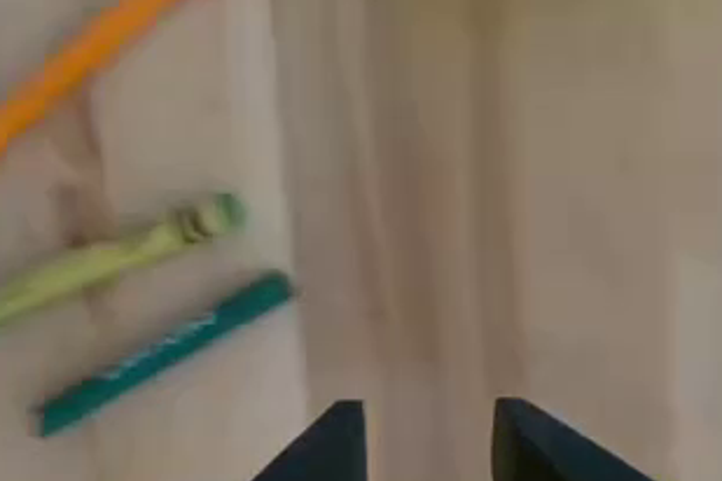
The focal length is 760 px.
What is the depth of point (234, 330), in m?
0.183
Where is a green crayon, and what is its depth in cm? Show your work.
Location: (262, 295)
Opposite edges: (41, 424), (288, 282)
Span in the image = sqrt((288 - 41)^2 + (424 - 282)^2) = 285 px
Actual span ≈ 7.3 cm
Depth = focal length * actual span / span in the image = 760 * 7.3 / 285 = 19.5 cm
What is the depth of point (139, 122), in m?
0.180
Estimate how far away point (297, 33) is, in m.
0.174
